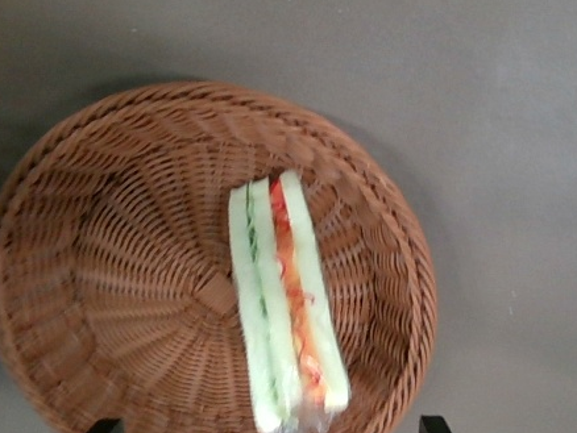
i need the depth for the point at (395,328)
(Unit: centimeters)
33.4cm

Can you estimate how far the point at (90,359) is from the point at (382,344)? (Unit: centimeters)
21.4cm

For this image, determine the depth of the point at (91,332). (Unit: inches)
15.4in

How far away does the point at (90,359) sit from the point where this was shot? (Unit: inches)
15.3in

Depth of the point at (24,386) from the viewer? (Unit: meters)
0.360m

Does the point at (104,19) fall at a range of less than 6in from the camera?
No

